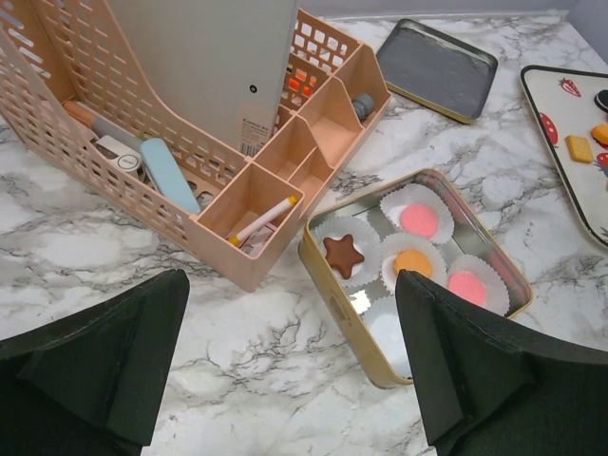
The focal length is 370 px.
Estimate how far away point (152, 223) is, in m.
0.387
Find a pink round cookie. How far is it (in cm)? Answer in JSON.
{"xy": [465, 284], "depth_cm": 41.5}
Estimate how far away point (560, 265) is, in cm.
46.5
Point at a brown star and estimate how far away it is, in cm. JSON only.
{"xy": [343, 256], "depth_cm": 40.5}
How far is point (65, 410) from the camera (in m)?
0.075
